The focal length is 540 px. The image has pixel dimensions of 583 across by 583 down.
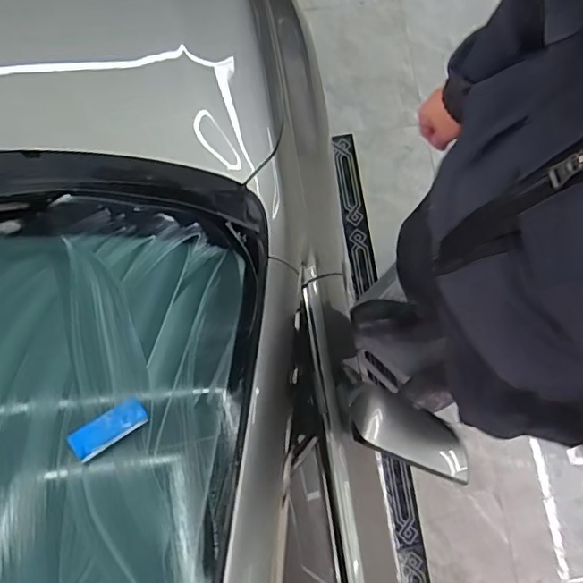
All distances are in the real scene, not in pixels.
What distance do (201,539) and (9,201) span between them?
0.775 meters

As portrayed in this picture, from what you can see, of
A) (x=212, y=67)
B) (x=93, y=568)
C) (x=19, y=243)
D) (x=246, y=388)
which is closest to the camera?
(x=93, y=568)

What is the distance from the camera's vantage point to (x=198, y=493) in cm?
69.4

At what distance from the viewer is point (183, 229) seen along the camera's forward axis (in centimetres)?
103.0

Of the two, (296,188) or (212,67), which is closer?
(296,188)

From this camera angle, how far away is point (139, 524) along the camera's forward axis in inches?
26.41

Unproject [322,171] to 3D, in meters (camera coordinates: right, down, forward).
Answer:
(0.114, -0.443, 1.979)

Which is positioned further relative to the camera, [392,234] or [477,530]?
[392,234]

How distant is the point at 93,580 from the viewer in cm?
63.4

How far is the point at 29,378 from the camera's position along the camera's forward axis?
2.821 feet

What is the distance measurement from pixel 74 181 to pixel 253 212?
15.43 inches

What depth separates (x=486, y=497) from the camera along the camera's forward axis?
6.117 ft

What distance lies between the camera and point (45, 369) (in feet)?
2.852

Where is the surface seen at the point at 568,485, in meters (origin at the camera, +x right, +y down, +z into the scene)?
(0.949, 0.667, 1.845)

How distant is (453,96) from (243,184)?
1.671 ft

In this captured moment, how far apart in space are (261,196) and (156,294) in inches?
11.44

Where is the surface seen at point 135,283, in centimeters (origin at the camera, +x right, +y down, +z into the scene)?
(-26.9, -1.5, 92.7)

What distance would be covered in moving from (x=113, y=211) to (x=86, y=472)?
53.2cm

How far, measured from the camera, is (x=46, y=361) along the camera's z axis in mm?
875

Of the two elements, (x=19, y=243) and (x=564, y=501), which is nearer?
(x=19, y=243)

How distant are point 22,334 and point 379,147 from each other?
5.421 feet

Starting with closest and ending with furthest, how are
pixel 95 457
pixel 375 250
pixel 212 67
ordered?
pixel 95 457, pixel 375 250, pixel 212 67

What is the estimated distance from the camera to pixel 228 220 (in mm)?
1048
